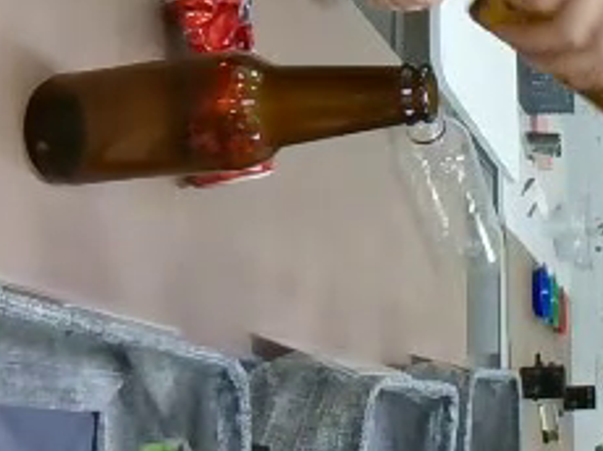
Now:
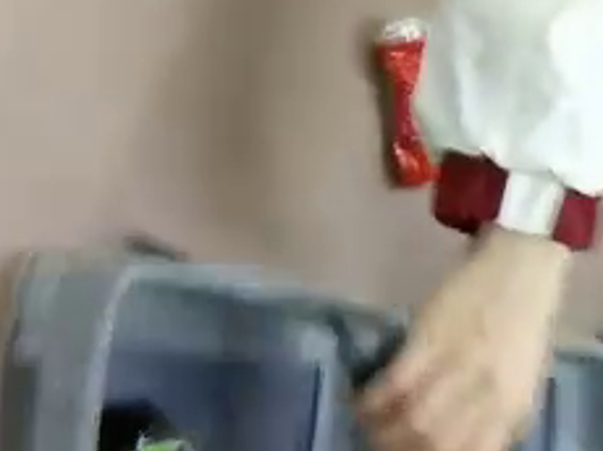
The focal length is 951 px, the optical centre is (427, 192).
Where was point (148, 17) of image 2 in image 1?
out of view
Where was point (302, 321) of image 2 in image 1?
[79, 357]
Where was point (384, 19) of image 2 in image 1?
out of view
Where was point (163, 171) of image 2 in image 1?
out of view
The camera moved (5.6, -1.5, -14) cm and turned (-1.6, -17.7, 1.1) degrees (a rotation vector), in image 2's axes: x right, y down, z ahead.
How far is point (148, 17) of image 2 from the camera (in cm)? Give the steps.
Match in image 1: out of view, so can't triangulate
Estimated depth ≈ 52.6 cm
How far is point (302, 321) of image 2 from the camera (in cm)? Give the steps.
Match in image 1: (79, 357)
Lens distortion: too large to triangulate
Estimated depth ≈ 60.2 cm
